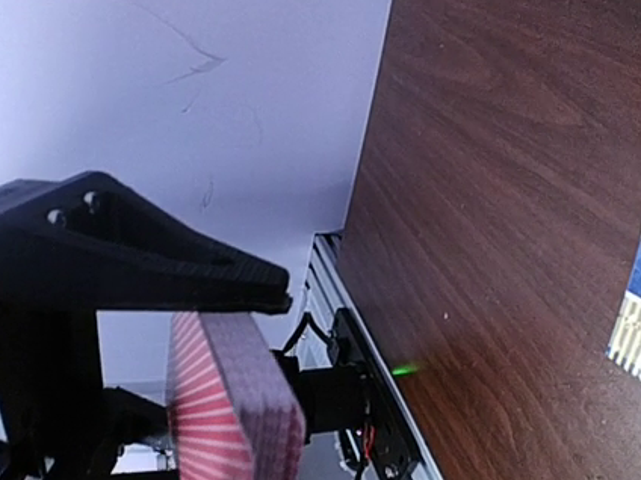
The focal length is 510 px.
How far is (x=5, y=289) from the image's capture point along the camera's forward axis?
0.109m

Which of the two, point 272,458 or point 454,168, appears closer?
point 272,458

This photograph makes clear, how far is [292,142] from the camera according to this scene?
0.549m

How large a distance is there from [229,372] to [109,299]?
3.8 cm

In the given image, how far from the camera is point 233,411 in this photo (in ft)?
0.299

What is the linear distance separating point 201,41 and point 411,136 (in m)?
0.222

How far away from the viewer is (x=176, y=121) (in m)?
0.502

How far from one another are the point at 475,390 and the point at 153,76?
0.402 metres

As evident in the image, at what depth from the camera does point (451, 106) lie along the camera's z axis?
1.175ft

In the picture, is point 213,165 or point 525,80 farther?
point 213,165

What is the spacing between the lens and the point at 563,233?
26.0 centimetres

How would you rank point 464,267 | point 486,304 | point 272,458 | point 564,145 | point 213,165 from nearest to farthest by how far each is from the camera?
point 272,458
point 564,145
point 486,304
point 464,267
point 213,165

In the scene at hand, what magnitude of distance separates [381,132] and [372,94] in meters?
0.082

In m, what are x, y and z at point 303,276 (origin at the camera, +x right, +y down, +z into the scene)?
(-0.023, 0.048, 0.666)

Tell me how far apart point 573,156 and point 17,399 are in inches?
10.64

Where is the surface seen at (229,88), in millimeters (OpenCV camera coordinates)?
(-91, -153, 495)

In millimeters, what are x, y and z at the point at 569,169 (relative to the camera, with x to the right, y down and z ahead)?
(135, -38, 254)

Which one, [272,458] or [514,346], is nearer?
[272,458]

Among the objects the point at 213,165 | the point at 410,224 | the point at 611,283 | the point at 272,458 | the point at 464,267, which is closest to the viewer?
the point at 272,458

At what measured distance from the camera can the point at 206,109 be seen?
504 mm

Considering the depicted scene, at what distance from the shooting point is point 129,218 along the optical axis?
151mm

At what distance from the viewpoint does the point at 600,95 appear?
228mm

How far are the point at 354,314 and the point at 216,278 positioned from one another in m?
0.415
